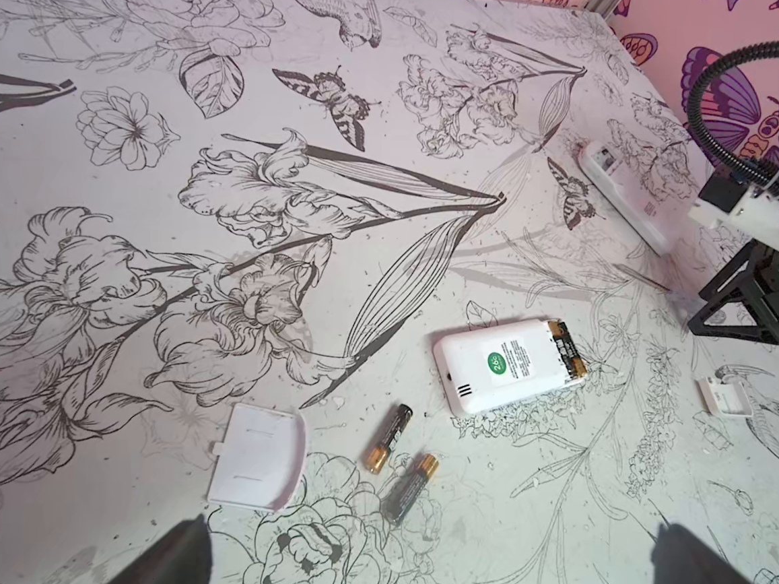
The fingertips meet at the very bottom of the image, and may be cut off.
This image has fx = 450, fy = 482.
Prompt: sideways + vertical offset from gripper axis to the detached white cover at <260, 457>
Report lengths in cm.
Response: 8.9 cm to the left and 9.8 cm down

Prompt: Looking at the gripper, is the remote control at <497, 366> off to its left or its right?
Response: Right

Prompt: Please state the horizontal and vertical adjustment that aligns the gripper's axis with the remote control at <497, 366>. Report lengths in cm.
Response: 5.2 cm to the right and 10.2 cm down

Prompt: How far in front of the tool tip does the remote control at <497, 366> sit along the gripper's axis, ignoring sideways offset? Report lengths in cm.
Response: Roughly 20.6 cm

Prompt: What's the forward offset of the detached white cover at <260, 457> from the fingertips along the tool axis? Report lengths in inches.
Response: Roughly 4.9 in

